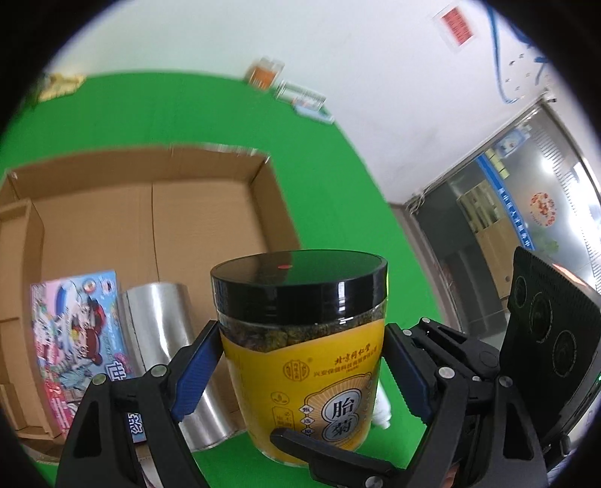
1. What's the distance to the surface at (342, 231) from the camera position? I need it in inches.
Maybe 18 inches.
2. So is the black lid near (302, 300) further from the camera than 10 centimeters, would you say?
no
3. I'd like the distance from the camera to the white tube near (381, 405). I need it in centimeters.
Roughly 29 centimeters from the viewpoint.
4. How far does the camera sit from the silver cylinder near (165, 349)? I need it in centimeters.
It's roughly 15 centimeters from the lens.
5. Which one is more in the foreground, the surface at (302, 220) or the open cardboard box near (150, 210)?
The open cardboard box near (150, 210) is closest.
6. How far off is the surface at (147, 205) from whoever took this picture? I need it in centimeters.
That's 27 centimeters.
